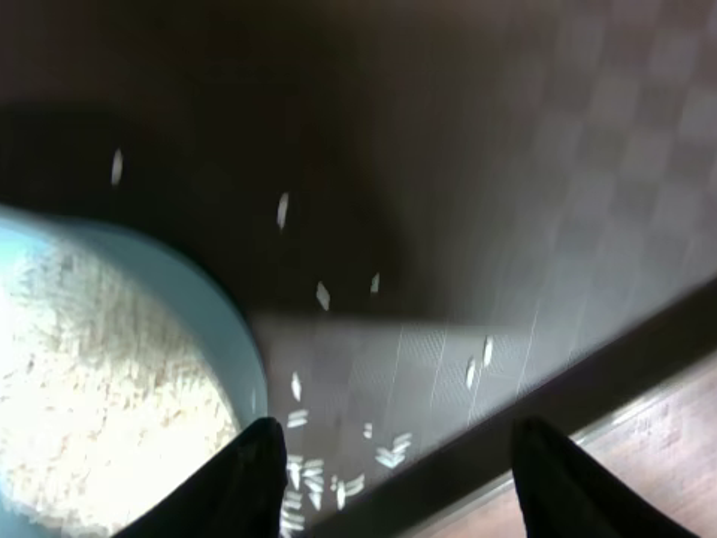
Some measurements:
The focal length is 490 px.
### I'd like the distance from the camera to point (106, 422). Report lengths in millimetres. Format: JSON
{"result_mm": 141}

### Point (430, 292) closer than 200 mm to the lens? Format: JSON
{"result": true}

### How far from the camera would you say point (613, 499) is in millimetres? Format: JSON
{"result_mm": 59}

### Let me know whether point (108, 271) is farther from the camera than 80 mm. Format: JSON
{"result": true}

### please estimate depth for point (84, 272)
Report lengths in millimetres. Format: JSON
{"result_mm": 139}

### distance from point (174, 199) to point (106, 422) in millimetres? Format: JSON
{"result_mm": 65}

